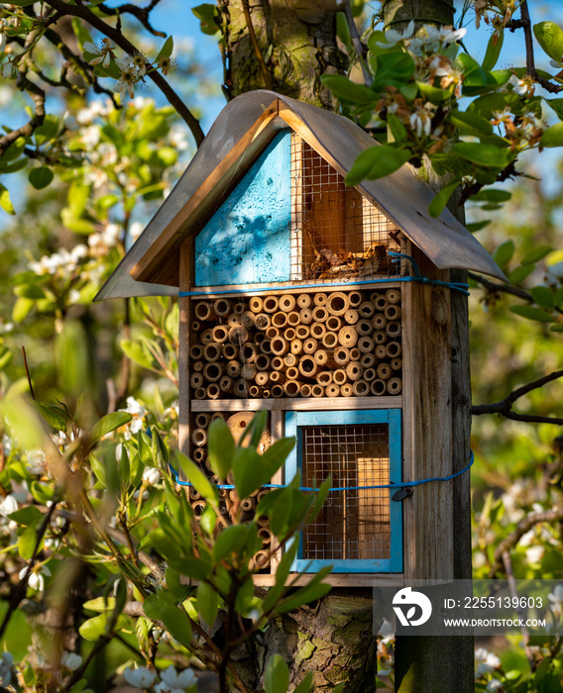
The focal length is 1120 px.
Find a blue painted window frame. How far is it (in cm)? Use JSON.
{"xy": [394, 478], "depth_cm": 65.4}
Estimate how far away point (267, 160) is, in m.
0.71
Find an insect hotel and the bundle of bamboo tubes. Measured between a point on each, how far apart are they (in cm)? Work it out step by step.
Insect hotel: at (315, 329), depth ≈ 67.9 cm
Bundle of bamboo tubes: at (298, 346), depth ≈ 68.2 cm
Offset across the image ≈ 1.4 cm
Depth offset = 68.2 - 67.9 = 0.3 cm
Distance = √(offset across the image² + depth offset²) = √(1.4² + 0.3²) = 1.4 cm
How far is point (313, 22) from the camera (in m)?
0.77
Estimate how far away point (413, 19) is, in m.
0.72
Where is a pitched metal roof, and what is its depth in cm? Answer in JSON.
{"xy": [235, 161], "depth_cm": 69.8}
